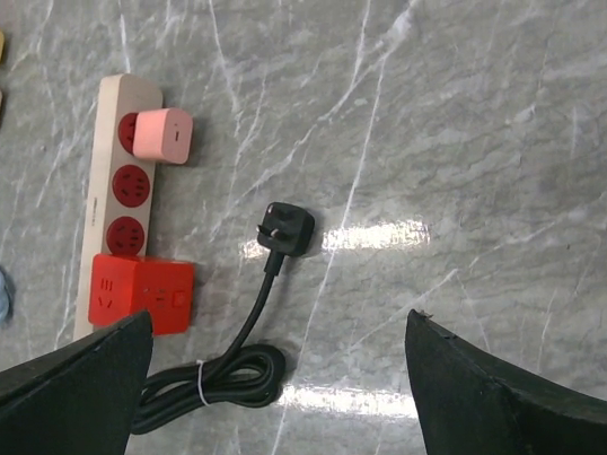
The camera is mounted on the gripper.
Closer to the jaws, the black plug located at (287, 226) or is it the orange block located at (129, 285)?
black plug

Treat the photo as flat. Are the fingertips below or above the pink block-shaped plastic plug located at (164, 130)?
below

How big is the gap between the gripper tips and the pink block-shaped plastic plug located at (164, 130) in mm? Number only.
259

